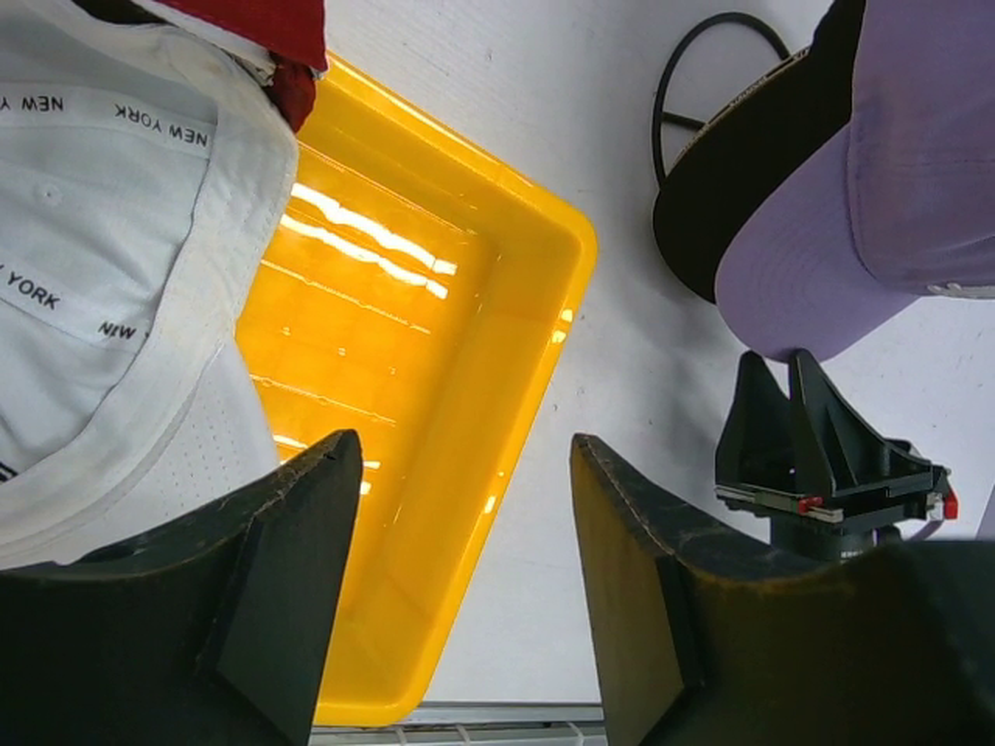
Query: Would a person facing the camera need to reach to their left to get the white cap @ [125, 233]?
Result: No
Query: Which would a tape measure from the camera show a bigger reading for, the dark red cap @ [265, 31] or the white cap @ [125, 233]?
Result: The white cap
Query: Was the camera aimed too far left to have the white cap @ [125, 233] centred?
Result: No
